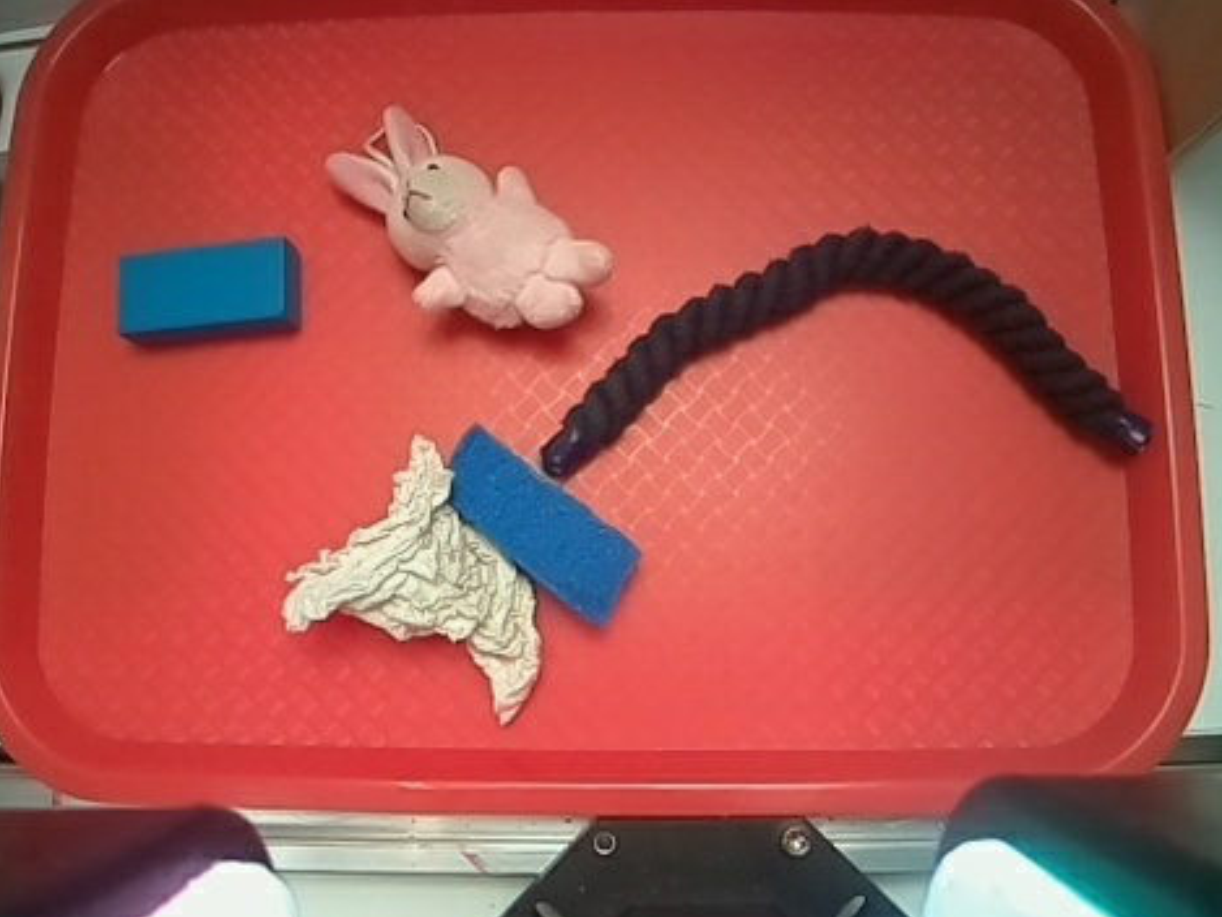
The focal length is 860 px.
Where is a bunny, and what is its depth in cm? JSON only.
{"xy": [470, 230], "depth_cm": 27.7}
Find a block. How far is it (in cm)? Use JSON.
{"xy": [209, 287], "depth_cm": 29.9}
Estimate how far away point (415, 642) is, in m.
0.296
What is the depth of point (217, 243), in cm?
31.4
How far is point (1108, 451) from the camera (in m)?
0.293
